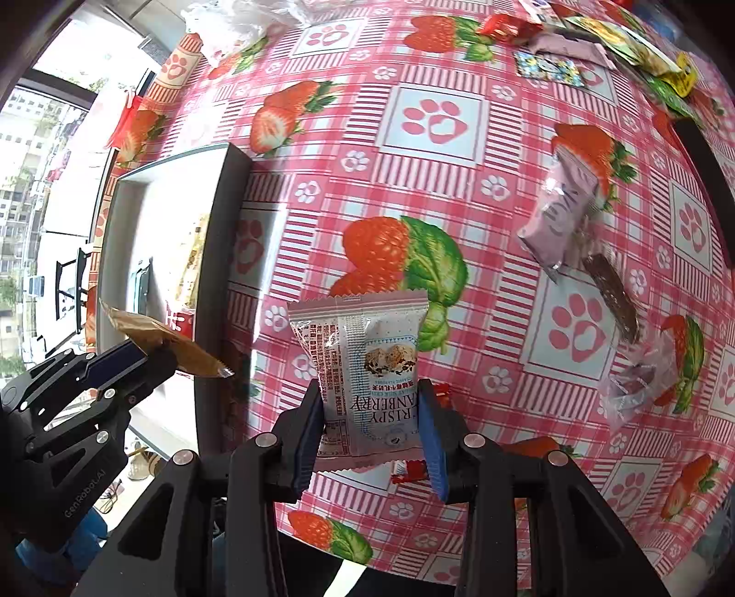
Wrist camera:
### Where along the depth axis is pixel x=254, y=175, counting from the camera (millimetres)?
Pixel x=254, y=175 sits about 199 mm away.

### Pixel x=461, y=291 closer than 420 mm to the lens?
Yes

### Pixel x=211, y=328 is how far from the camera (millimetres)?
Roughly 194 mm.

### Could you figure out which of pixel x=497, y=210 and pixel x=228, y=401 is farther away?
My answer is pixel x=228, y=401.

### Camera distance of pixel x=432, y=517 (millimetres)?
Pixel x=432, y=517 sits about 174 mm away.

